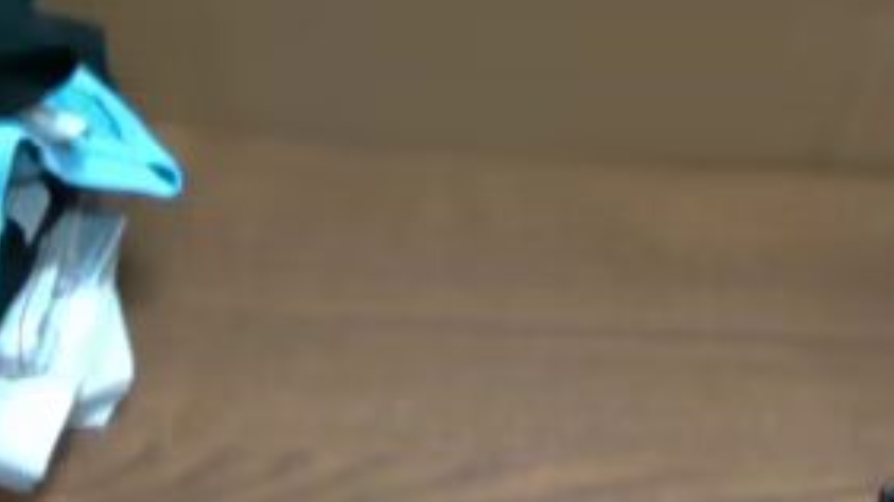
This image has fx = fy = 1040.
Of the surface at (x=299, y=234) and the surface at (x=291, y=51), the surface at (x=291, y=51) is higher.
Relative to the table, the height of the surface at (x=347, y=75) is 48 mm.
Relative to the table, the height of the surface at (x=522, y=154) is 0 mm.
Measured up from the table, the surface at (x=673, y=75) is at 63 mm.
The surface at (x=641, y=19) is 99 mm above the table.
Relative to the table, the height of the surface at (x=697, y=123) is 30 mm.
